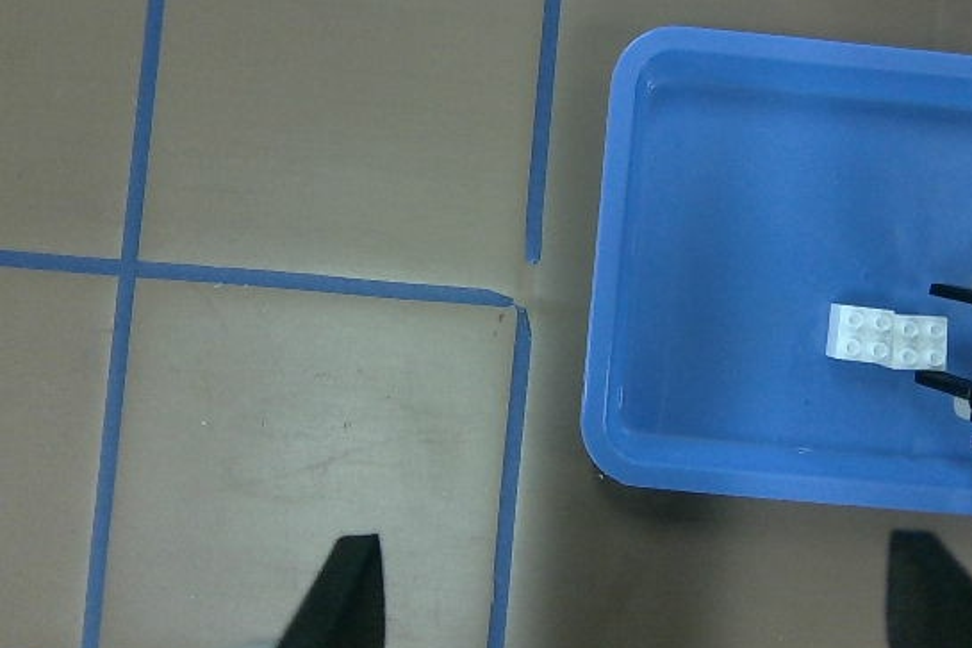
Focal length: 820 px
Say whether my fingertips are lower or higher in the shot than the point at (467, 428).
lower
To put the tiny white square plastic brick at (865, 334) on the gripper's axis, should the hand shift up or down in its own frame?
down
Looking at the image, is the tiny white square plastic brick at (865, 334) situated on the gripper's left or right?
right
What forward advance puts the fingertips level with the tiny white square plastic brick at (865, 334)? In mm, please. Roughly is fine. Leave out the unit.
326
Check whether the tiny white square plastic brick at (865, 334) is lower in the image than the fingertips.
no
